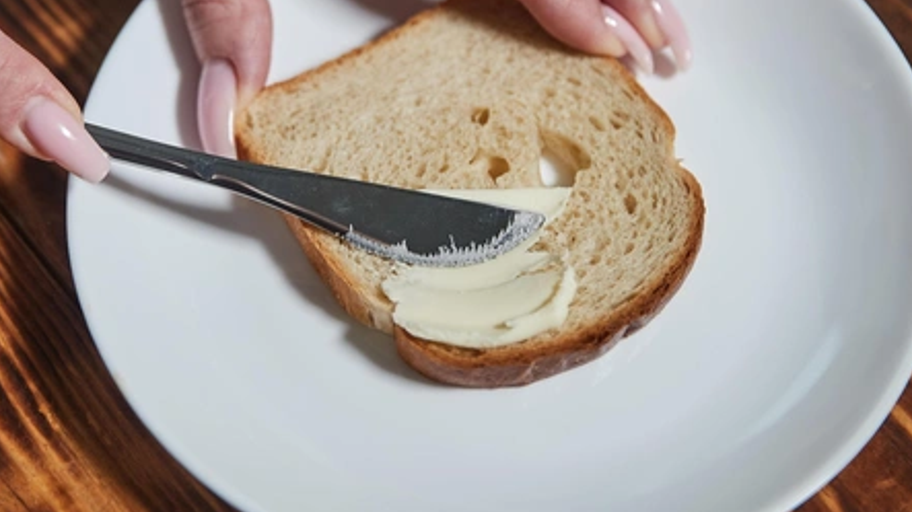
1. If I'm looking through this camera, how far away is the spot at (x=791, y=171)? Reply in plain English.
465 mm from the camera.
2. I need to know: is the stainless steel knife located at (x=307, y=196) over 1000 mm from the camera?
no
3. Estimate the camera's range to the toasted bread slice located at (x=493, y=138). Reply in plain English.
468 mm, roughly.
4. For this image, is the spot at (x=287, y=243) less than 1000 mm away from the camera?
yes
